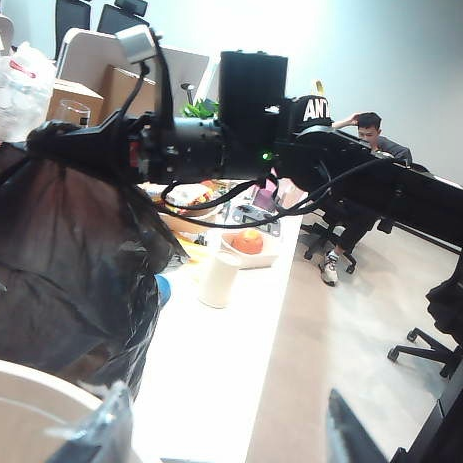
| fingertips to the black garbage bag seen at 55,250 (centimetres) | 34.5 |
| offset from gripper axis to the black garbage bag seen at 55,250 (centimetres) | left: 17.8, down: 13.0 |
